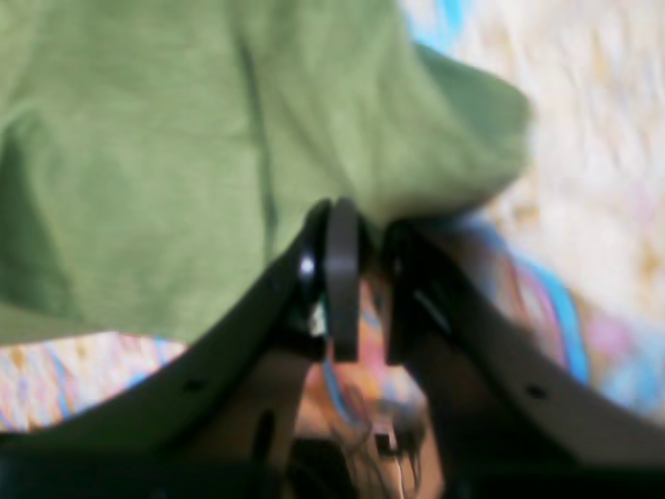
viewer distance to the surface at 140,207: 15.7 centimetres.
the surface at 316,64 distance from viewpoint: 12.0 centimetres.
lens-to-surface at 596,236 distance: 9.7 centimetres.
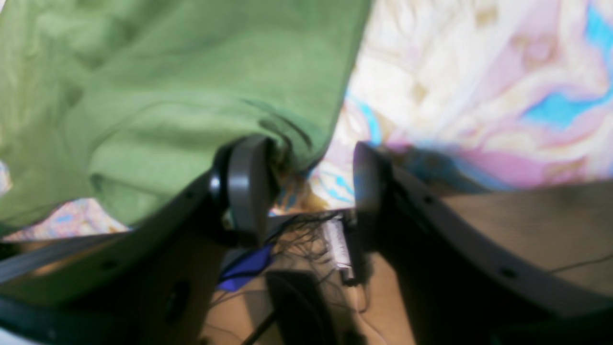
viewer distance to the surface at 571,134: 8.7 centimetres.
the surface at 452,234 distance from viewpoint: 6.3 centimetres.
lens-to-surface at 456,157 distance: 10.4 centimetres.
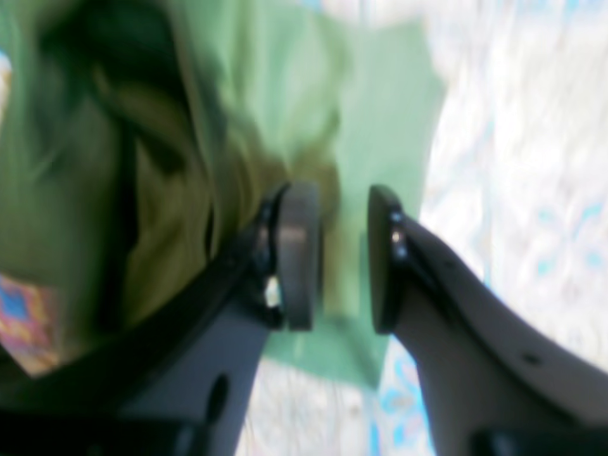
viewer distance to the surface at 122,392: 5.0 centimetres.
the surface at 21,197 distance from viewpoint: 19.9 centimetres.
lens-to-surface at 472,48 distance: 21.6 centimetres.
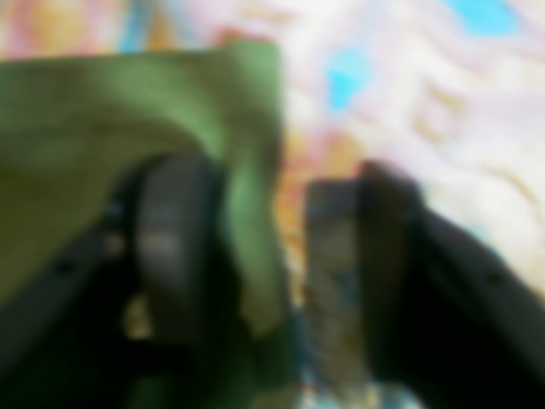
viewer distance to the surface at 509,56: 11.2 centimetres.
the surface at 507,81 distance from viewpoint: 11.3 centimetres.
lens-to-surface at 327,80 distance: 11.4 centimetres.
